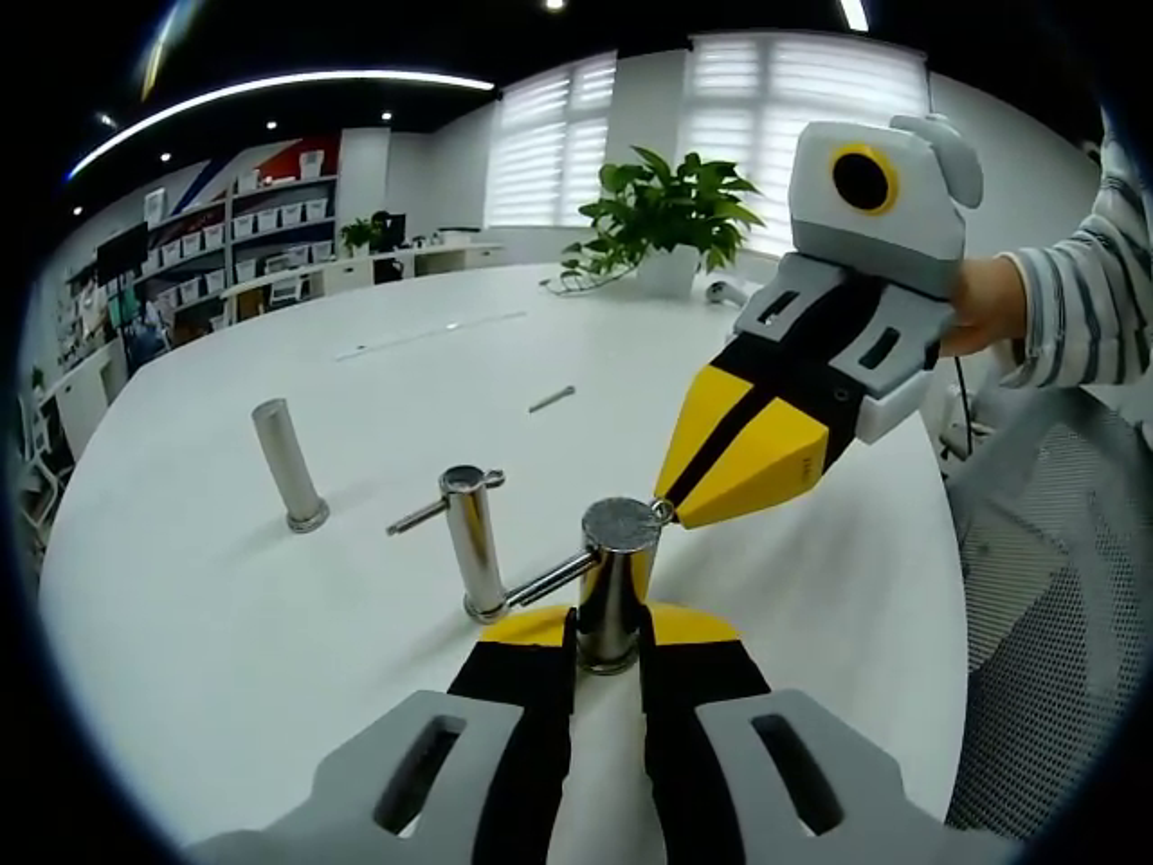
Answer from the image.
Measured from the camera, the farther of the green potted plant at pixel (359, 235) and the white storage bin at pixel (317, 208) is the white storage bin.
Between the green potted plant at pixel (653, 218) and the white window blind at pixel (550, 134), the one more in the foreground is the green potted plant.
